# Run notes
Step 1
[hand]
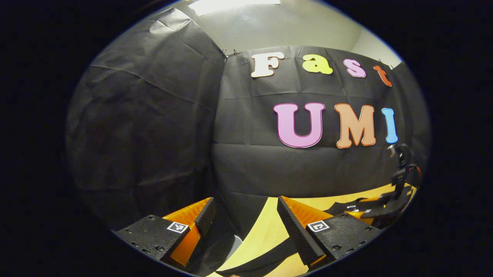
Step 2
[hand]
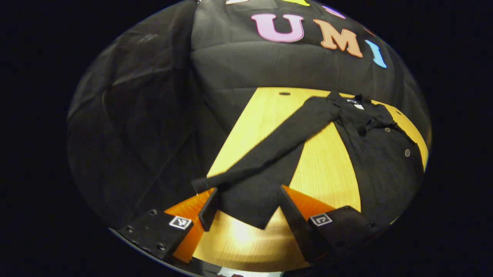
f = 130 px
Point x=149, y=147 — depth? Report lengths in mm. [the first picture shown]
Looking through the camera, point x=149, y=147 is about 319 mm away.
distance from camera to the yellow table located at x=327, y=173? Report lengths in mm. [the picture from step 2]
The range from the camera to the yellow table located at x=327, y=173 is 150 mm.
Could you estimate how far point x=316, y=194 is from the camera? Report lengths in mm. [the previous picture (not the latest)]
Point x=316, y=194 appears at a camera distance of 576 mm.
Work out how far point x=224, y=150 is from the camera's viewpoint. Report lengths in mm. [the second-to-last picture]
Measured from the camera, point x=224, y=150 is 793 mm away.
